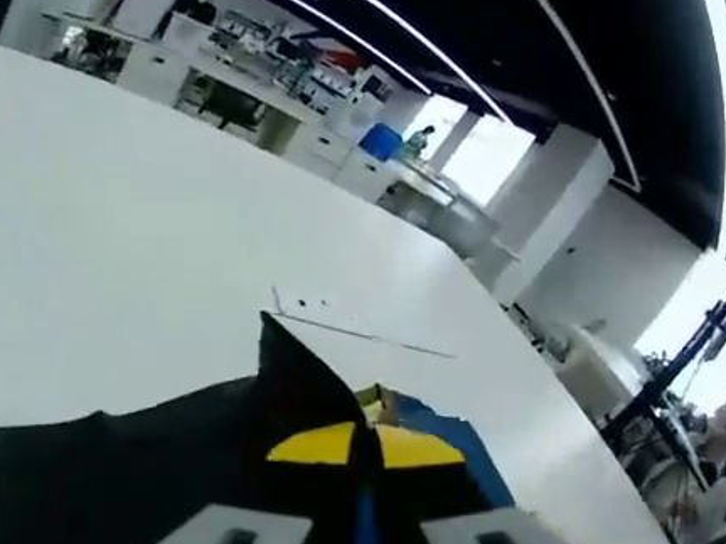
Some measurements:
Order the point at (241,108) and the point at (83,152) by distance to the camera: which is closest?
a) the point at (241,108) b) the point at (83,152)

b) the point at (83,152)

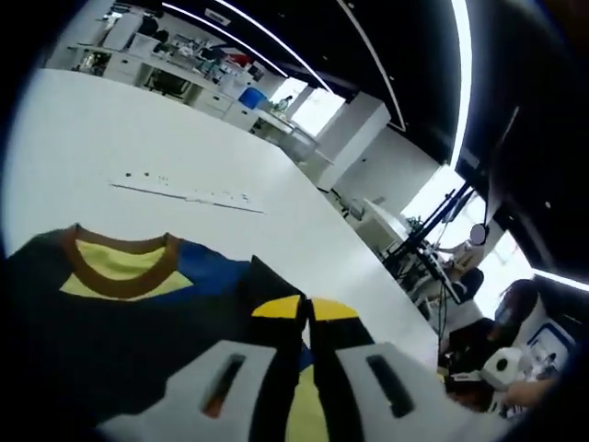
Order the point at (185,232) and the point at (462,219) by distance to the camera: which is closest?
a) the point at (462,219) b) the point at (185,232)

b) the point at (185,232)

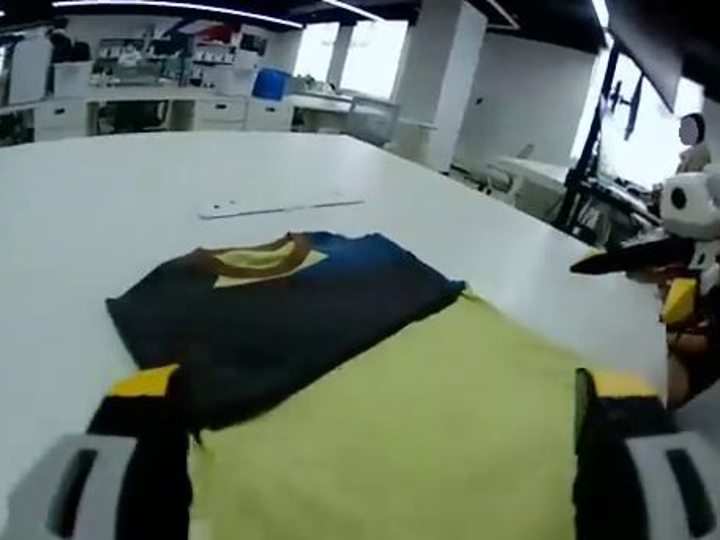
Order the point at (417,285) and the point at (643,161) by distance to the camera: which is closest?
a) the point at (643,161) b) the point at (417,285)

b) the point at (417,285)

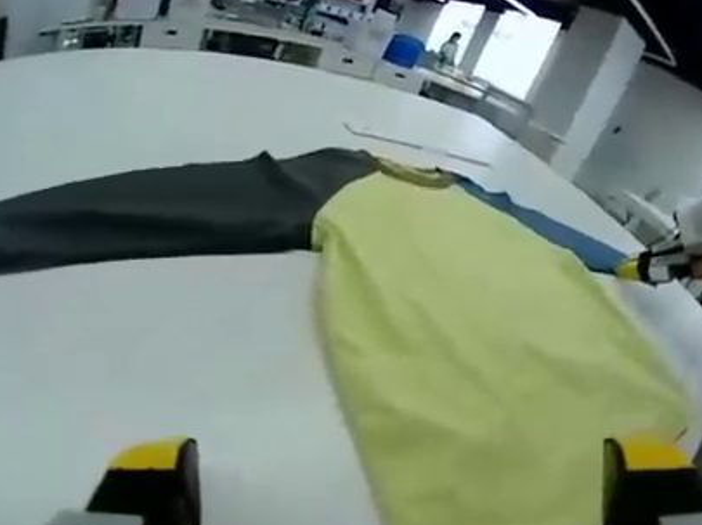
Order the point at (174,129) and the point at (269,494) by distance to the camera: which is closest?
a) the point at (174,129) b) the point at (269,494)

b) the point at (269,494)

